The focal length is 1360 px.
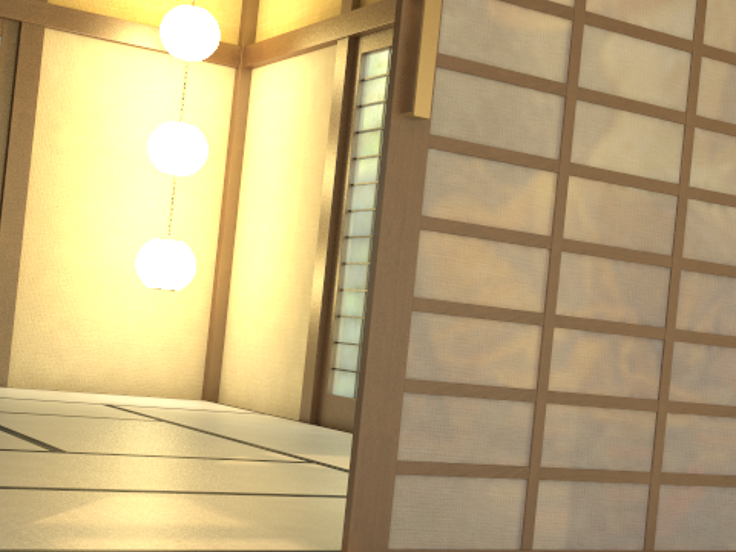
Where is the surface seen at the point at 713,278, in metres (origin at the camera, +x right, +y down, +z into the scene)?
(0.88, 0.00, 3.41)

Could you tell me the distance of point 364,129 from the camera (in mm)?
7761

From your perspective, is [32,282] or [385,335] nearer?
[385,335]

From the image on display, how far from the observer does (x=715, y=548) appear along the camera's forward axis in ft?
11.2

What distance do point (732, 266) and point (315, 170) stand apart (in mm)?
4982

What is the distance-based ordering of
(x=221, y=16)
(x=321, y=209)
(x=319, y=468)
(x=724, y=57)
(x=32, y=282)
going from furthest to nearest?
(x=221, y=16) → (x=32, y=282) → (x=321, y=209) → (x=319, y=468) → (x=724, y=57)

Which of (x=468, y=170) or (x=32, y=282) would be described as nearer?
(x=468, y=170)

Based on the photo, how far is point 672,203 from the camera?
3.34 m

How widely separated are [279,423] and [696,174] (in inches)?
174

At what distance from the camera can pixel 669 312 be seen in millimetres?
3334

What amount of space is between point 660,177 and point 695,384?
1.75 ft

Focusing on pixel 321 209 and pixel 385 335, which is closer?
pixel 385 335

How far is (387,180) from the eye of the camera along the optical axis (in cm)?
295

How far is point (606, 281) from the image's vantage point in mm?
3248

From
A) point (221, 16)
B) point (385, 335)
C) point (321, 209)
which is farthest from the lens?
point (221, 16)

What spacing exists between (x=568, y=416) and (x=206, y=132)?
631cm

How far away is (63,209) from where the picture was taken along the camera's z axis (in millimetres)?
8751

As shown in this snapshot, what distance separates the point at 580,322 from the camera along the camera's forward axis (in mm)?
3205

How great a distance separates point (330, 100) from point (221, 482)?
412cm

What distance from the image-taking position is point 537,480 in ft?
10.3

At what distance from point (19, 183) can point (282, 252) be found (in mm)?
1645

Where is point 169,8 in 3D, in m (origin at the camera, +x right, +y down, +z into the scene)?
(-1.27, -1.73, 9.06)

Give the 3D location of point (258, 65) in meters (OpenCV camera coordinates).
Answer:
(-0.71, -1.37, 9.07)
